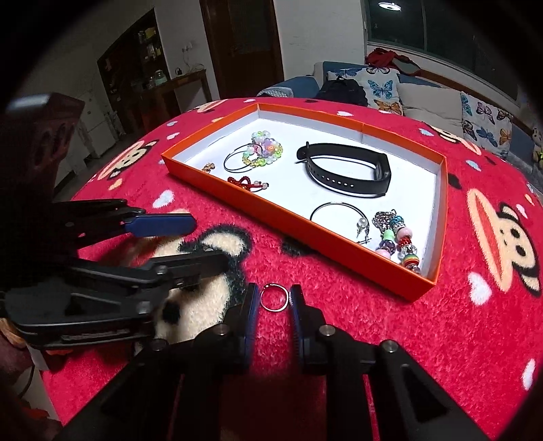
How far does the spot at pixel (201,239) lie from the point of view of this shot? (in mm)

166 mm

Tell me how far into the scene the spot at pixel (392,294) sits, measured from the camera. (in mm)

119 mm

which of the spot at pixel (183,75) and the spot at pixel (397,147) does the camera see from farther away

the spot at pixel (183,75)

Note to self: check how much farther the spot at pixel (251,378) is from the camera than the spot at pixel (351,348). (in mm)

28 mm

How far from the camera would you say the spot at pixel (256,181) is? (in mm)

197 mm

